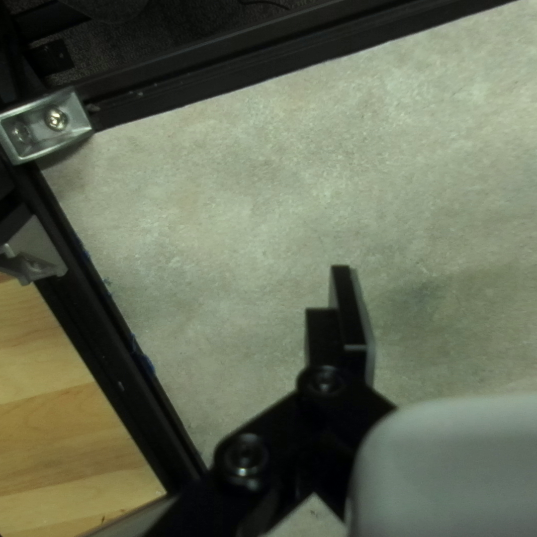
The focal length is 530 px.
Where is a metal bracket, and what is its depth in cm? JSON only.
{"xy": [43, 126], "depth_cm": 21.4}
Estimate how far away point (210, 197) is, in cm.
23.8
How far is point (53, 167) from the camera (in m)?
0.229
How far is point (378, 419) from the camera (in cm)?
8.6
